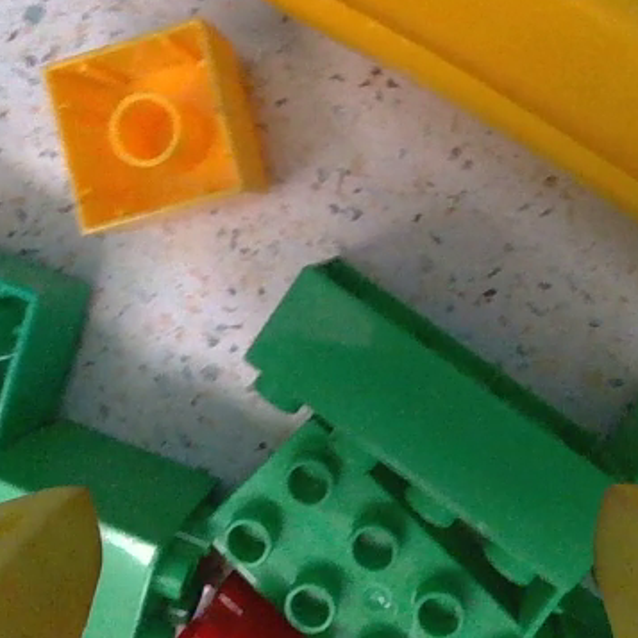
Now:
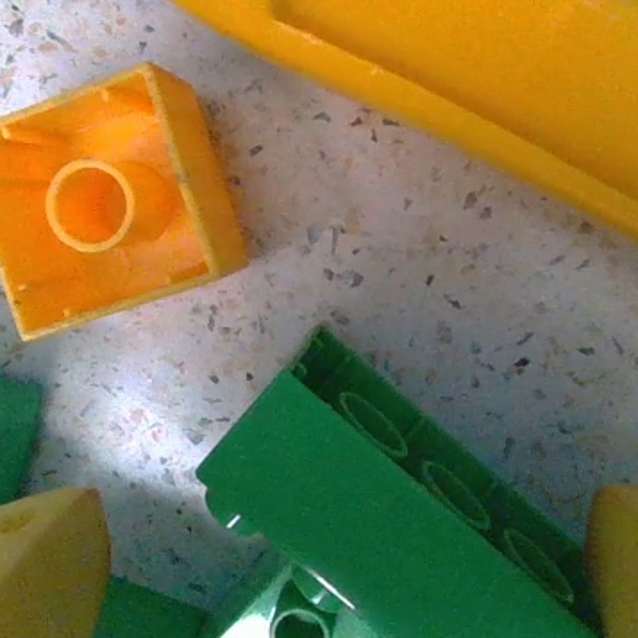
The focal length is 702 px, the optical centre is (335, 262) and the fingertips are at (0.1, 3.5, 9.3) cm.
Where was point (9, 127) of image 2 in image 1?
[87, 62]
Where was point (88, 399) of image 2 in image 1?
[126, 302]
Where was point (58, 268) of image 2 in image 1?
[115, 178]
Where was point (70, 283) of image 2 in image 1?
[124, 190]
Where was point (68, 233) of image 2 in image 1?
[125, 150]
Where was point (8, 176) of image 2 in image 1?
[81, 101]
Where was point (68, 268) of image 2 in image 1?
[123, 179]
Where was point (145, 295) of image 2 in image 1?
[184, 204]
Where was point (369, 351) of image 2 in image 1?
[363, 273]
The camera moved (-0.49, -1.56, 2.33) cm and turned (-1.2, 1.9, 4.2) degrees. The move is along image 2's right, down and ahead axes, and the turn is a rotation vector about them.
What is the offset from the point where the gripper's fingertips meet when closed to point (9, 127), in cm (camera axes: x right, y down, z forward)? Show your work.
Match in image 1: (87, 62)
Lens distortion: small
Corrected for the turn = (87, 62) rotated by (1.2, -1.9, -4.2) degrees = (44, 63)
Shift in y = 63 − 127 = -64 px
Pixels from centre = 63 − 262 = -199 px
Depth = (focal length × move down − pixels from centre × move ahead) / shift = (702 × (-1.56) − (-199) × 2.33) / (-64) = (-1095.12 − (-463.67)) / (-64) = -631.45 / (-64) = 9.9 cm
Right of the camera = (x − centre x) × depth / focal length = (9 − 335) × 9.9 / 702 = -4.6 cm
Down from the camera = (y − centre y) × depth / focal length = (127 − 262) × 9.9 / 702 = -1.9 cm
Offset = (right, down, depth) − fingertips = (-4.6, -1.9, 9.9) − (0.1, 3.5, 9.3) = (-4.7, -5.4, 0.6) cm
Is that point where the fingertips would close? no
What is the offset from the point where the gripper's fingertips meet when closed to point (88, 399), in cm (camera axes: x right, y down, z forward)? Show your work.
Match in image 1: (126, 302)
Lens distortion: small
Corrected for the turn = (126, 302) rotated by (1.2, -1.9, -4.2) degrees = (104, 304)
Shift in y = 304 − 399 = -95 px
Pixels from centre = 304 − 262 = 42 px
Depth = (focal length × move down − pixels from centre × move ahead) / shift = (702 × (-1.56) − 42 × 2.33) / (-95) = (-1095.12 − 97.86) / (-95) = -1192.98 / (-95) = 12.6 cm
Right of the camera = (x − centre x) × depth / focal length = (88 − 335) × 12.6 / 702 = -4.4 cm
Down from the camera = (y − centre y) × depth / focal length = (399 − 262) × 12.6 / 702 = 2.5 cm
Offset = (right, down, depth) − fingertips = (-4.4, 2.5, 12.6) − (0.1, 3.5, 9.3) = (-4.5, -1.0, 3.3) cm
Is that point where the fingertips would close? no
